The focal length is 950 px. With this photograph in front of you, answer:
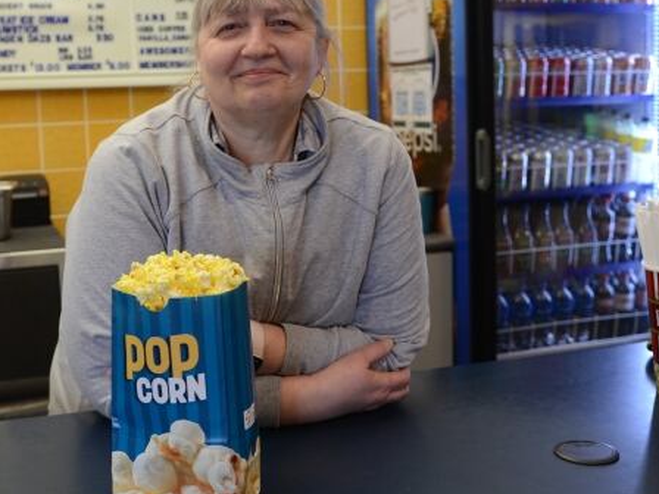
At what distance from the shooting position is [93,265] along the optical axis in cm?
148

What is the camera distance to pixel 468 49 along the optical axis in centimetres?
312

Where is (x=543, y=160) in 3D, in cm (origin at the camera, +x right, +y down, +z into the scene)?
(78, -31, 355)

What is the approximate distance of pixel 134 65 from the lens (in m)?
3.50

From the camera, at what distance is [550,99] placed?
3493mm

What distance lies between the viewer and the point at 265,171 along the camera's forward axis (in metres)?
1.58

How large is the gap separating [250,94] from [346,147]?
0.22 meters

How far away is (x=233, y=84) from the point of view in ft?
5.02

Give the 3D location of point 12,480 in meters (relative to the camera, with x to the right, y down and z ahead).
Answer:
(-0.41, 0.30, 1.21)

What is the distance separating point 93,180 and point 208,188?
0.19m

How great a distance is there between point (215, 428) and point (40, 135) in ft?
8.48

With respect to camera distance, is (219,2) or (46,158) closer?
(219,2)

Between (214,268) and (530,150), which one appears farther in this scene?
(530,150)

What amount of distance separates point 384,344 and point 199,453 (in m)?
0.56

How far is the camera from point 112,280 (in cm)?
148

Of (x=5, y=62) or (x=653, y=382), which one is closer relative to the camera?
(x=653, y=382)

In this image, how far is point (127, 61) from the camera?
3494 mm

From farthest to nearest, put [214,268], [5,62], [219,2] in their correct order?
[5,62], [219,2], [214,268]

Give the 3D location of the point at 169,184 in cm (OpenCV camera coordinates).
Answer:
(-26, -10, 154)

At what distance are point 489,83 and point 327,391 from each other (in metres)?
1.93

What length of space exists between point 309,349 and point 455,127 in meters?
1.86

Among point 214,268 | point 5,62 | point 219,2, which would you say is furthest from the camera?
point 5,62

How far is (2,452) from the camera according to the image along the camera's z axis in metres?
1.31
